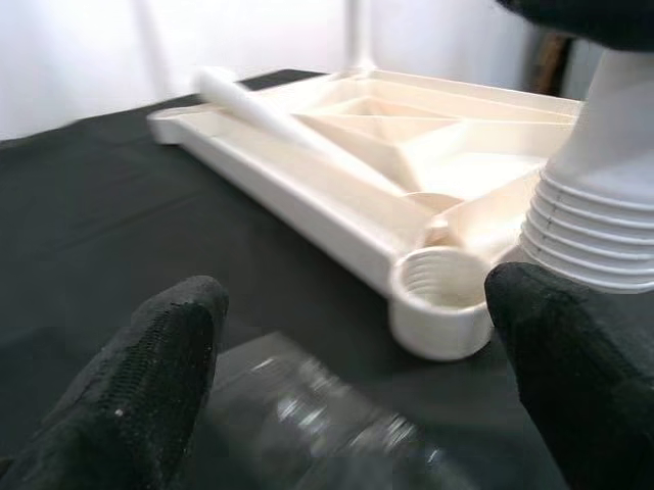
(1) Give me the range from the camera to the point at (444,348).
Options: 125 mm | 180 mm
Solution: 180 mm
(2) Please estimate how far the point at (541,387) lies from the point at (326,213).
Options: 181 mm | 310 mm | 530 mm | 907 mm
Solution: 181 mm
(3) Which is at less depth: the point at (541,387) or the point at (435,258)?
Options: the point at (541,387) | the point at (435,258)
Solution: the point at (541,387)
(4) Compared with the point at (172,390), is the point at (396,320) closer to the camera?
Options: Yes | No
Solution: No
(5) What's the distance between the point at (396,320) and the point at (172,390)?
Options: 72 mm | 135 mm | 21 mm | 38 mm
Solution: 135 mm
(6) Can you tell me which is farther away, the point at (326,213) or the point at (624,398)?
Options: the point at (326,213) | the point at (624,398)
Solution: the point at (326,213)
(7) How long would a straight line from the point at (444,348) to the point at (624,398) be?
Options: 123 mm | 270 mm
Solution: 123 mm
